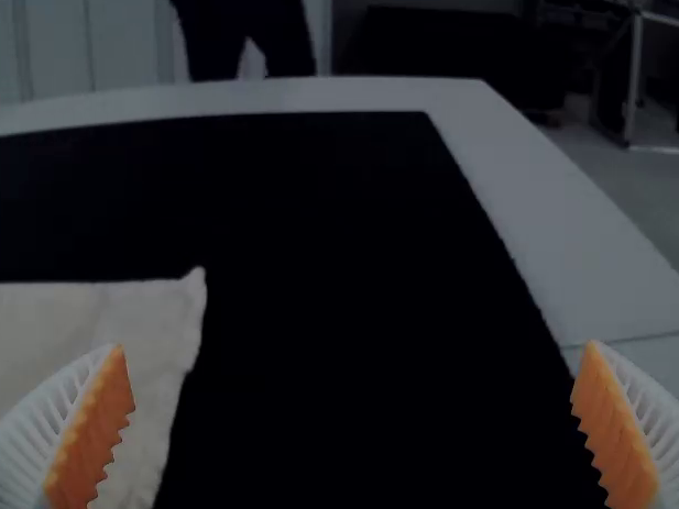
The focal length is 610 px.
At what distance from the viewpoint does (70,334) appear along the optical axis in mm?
409

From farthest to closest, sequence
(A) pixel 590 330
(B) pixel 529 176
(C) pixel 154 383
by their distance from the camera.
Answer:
1. (B) pixel 529 176
2. (A) pixel 590 330
3. (C) pixel 154 383

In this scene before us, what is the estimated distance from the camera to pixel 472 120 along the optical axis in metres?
0.88

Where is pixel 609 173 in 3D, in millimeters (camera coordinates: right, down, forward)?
(1289, -394, 2633)

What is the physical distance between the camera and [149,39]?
3.18 meters

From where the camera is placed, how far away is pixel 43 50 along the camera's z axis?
3118 millimetres

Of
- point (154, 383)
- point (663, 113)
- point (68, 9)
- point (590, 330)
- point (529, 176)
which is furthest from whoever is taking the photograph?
point (663, 113)

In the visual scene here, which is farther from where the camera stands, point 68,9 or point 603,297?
point 68,9

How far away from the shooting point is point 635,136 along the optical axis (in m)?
3.15

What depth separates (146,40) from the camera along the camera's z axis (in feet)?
10.46

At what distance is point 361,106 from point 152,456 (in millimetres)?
714

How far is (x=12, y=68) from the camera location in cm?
315.0

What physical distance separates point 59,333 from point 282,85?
2.373 ft

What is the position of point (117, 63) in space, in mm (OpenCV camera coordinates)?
(-1328, -1148, 3242)

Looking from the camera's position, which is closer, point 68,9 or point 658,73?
point 68,9

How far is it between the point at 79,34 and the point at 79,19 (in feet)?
0.34

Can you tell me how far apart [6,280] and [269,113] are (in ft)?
1.59

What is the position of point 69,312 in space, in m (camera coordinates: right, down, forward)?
(-0.212, 0.045, 0.433)

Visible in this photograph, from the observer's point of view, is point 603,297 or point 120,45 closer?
point 603,297

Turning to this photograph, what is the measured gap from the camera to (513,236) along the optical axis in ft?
1.87

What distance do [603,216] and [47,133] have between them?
0.78 meters

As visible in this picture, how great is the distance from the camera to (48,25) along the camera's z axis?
3.04 metres

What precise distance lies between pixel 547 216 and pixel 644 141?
9.881ft
